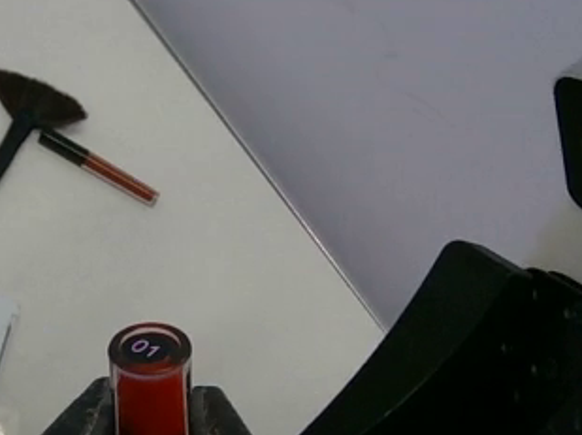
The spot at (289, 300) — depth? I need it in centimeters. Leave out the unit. 63.2
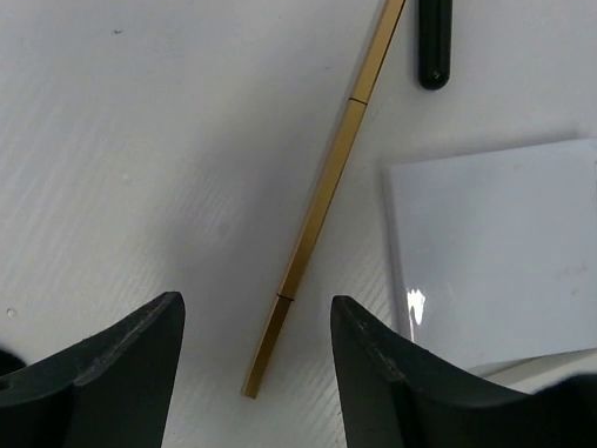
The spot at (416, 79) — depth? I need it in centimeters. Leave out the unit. 16.3
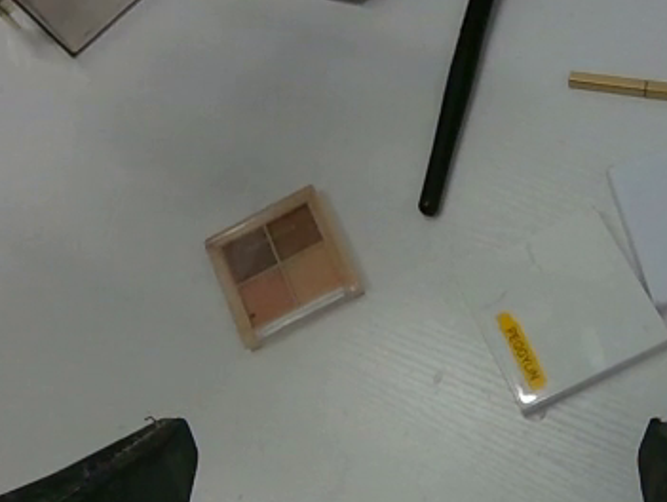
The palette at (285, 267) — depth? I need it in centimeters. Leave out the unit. 39.8
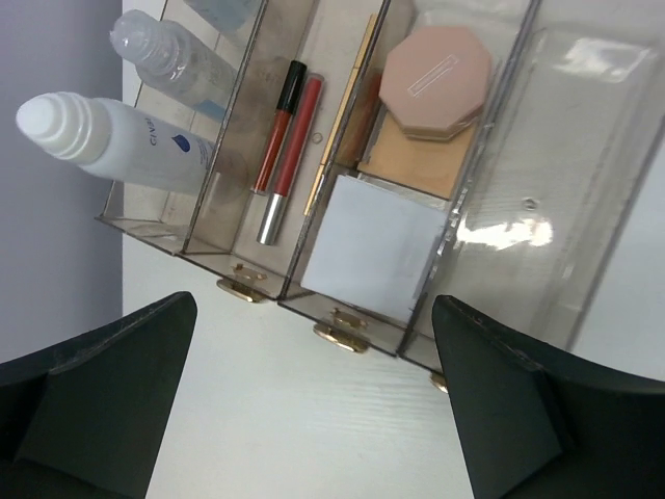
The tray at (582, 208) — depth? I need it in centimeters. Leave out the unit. 25.6
